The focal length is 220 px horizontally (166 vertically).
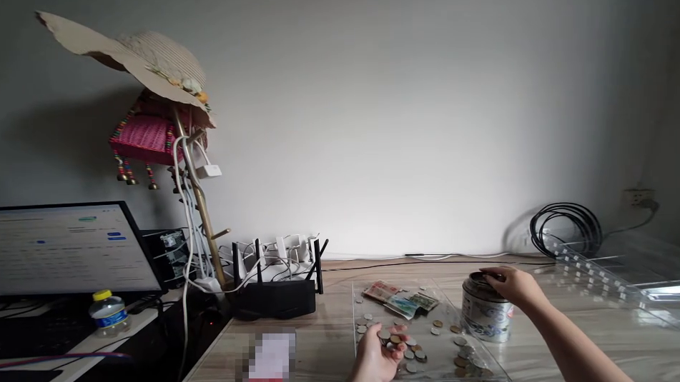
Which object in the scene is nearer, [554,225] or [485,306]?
[485,306]

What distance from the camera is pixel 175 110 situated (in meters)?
0.663

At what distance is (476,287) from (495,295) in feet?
0.115

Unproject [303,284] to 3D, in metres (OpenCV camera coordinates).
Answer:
(-0.109, 0.371, 0.631)

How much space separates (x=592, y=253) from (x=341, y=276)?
1.024 meters

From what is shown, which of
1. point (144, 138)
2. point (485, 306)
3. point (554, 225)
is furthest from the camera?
point (554, 225)

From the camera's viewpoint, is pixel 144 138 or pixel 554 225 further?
pixel 554 225

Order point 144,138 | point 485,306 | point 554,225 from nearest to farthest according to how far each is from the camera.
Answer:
1. point 485,306
2. point 144,138
3. point 554,225

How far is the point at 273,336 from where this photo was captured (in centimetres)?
48.2

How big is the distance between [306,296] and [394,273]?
365 millimetres

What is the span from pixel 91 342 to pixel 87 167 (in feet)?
2.752

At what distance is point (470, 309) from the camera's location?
1.491 ft

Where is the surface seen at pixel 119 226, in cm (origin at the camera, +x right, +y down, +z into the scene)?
(-57.6, 12.8, 57.7)

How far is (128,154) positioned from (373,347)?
94.2 centimetres

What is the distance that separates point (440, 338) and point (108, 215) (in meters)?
0.888

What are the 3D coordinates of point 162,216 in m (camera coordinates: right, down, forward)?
(-0.728, 0.143, 0.907)

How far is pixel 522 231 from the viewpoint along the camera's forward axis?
3.038ft

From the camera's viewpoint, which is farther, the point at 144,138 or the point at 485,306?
the point at 144,138

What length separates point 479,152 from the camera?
1267mm

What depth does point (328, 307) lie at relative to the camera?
1.987 feet

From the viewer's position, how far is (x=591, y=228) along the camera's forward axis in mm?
928

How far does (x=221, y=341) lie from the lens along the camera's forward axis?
469mm

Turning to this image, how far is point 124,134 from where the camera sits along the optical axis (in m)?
0.618
